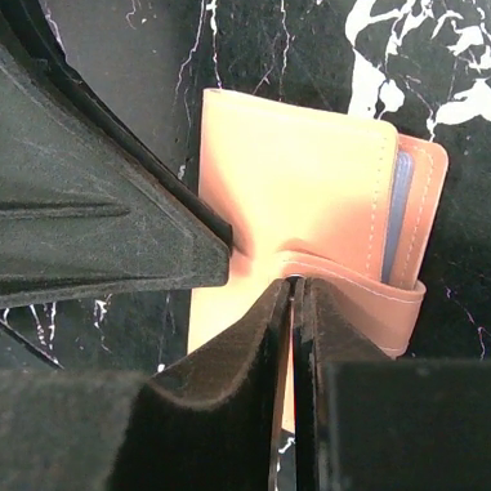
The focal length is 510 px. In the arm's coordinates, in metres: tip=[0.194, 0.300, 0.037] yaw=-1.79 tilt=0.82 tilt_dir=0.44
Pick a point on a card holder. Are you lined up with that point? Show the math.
Card holder: pixel (298, 177)
Spot straight below the gripper: (296, 285)
Gap right in the picture ≈ -0.003 m
Gap up in the picture ≈ 0.031 m
Picture right, in the arm's axes = (cos(yaw), sin(yaw)) = (cos(-1.79), sin(-1.79)) = (-0.217, -0.976)
Picture up, in the arm's axes = (-sin(yaw), cos(yaw)) = (0.976, -0.217)
Move = gap right × picture right + gap up × picture up = -0.003 × (-0.217, -0.976) + 0.031 × (0.976, -0.217) = (0.031, -0.004) m
Target = tip + move = (0.194, 0.300) + (0.031, -0.004) = (0.225, 0.296) m
Distance to move = √(0.031² + (-0.004)²) = 0.031 m
Lined up (within 0.02 m)? 0.031 ≥ 0.02, so no
